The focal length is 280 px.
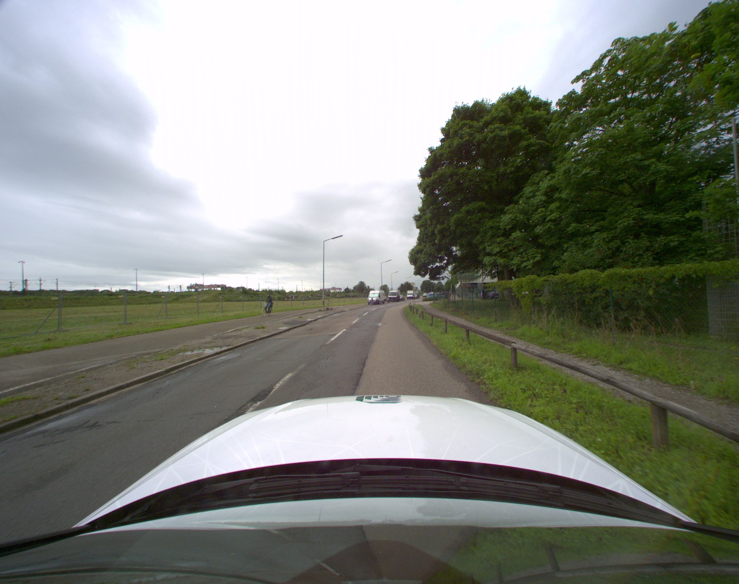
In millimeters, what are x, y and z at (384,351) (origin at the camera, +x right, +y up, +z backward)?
(261, -1560, -7204)

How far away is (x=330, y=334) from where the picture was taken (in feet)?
36.3

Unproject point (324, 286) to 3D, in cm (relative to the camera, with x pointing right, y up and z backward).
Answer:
(-594, 47, -3244)

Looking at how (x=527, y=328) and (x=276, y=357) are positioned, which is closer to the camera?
(x=276, y=357)

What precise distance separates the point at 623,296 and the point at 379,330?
8309mm

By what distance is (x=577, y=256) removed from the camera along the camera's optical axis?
32.4 ft

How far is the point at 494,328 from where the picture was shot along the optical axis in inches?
408

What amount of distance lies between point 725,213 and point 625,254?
12.1 feet

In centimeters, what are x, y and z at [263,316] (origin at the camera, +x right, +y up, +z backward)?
(-917, -214, -2279)

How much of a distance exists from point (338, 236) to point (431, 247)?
13945 millimetres

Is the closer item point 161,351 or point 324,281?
point 161,351

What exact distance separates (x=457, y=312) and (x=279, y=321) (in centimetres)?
1225

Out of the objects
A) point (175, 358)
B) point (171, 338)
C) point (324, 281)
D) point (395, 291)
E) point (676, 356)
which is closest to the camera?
point (676, 356)

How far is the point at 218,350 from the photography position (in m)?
8.62

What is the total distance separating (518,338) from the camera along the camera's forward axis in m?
8.44

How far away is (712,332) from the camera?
326 inches

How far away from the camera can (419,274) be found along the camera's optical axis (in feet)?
86.7

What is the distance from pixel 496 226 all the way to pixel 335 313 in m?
16.4

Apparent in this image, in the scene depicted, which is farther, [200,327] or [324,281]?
[324,281]

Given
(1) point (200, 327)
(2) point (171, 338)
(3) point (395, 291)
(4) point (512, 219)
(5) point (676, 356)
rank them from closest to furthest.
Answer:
(5) point (676, 356) → (2) point (171, 338) → (4) point (512, 219) → (1) point (200, 327) → (3) point (395, 291)

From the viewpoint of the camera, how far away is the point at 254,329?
47.5 feet

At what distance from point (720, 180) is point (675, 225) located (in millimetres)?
4645

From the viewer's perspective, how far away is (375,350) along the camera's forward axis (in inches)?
288
